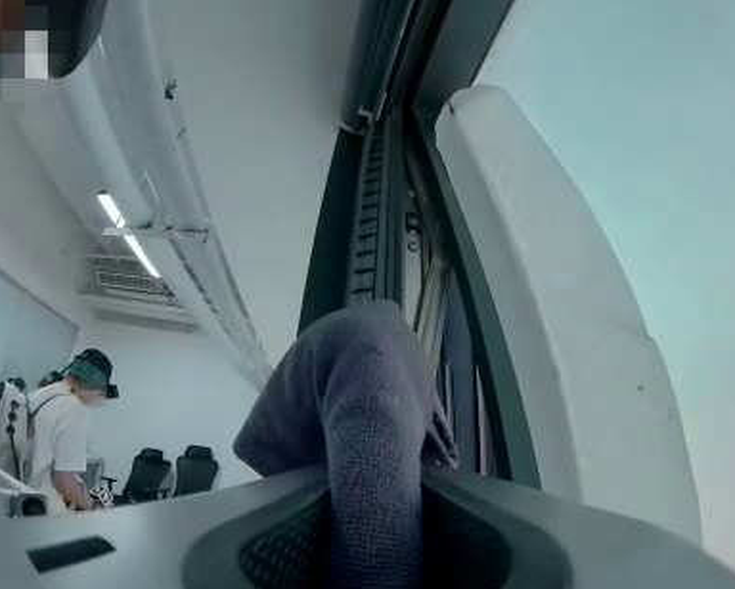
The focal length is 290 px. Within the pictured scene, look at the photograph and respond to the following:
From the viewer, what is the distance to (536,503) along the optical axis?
63 millimetres

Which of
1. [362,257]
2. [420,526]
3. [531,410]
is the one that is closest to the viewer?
[420,526]

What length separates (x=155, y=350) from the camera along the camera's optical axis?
3.546 meters

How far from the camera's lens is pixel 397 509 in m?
0.075

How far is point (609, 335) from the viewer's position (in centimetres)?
13.3

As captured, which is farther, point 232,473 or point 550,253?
point 232,473

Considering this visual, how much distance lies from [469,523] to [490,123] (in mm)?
282

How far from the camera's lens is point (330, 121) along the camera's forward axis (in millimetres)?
408

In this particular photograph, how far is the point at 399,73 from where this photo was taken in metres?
0.234

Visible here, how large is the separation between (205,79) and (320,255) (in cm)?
36.0

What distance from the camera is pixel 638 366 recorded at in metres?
0.116

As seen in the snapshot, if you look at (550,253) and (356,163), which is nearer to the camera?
(550,253)

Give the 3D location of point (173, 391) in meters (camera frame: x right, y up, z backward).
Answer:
(-2.565, -1.211, -3.308)

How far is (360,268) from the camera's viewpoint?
7.68 inches

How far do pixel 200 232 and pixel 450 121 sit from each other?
3.304 ft

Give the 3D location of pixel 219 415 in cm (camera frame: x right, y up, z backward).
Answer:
(-186.8, -147.5, -322.7)

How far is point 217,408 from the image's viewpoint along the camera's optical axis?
128.70 inches

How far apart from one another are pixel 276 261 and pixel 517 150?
0.630 metres

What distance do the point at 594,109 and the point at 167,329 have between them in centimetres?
473.3

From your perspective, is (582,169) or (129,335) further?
(129,335)

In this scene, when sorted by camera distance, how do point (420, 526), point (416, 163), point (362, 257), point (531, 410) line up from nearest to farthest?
1. point (420, 526)
2. point (531, 410)
3. point (362, 257)
4. point (416, 163)

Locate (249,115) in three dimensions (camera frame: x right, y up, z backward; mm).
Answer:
(-181, 275, -399)

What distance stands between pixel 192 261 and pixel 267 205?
782 millimetres
